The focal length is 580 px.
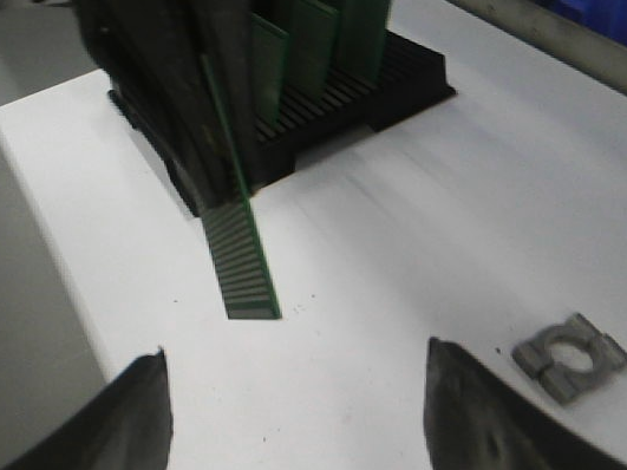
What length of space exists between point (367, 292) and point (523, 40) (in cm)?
35.6

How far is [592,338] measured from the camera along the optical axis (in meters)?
0.361

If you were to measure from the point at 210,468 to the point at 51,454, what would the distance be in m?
0.269

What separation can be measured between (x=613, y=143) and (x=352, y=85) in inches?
8.66

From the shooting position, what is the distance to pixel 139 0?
16.1 cm

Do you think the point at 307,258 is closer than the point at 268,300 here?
No

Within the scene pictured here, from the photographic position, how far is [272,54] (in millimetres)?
459

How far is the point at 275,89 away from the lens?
0.463m

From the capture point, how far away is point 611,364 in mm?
351

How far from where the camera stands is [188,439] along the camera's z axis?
1.101 ft

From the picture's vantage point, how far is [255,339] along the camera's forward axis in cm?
38.0

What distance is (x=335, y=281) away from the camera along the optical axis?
411 millimetres

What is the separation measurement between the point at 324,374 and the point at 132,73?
238 mm

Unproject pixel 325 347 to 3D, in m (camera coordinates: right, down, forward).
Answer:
(0.007, 0.072, 0.375)

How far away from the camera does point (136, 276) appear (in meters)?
0.416

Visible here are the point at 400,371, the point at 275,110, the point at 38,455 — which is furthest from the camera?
the point at 275,110

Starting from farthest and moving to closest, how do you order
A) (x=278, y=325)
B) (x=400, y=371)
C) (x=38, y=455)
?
(x=278, y=325) → (x=400, y=371) → (x=38, y=455)

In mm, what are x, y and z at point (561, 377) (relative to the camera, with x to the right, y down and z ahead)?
(142, 82, 344)

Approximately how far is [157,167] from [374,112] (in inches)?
7.64

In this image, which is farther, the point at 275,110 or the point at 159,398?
the point at 275,110

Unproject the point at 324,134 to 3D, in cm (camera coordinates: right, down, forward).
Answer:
(0.9, -8.5, 49.1)

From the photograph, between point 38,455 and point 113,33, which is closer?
point 38,455

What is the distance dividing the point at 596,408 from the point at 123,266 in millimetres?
321
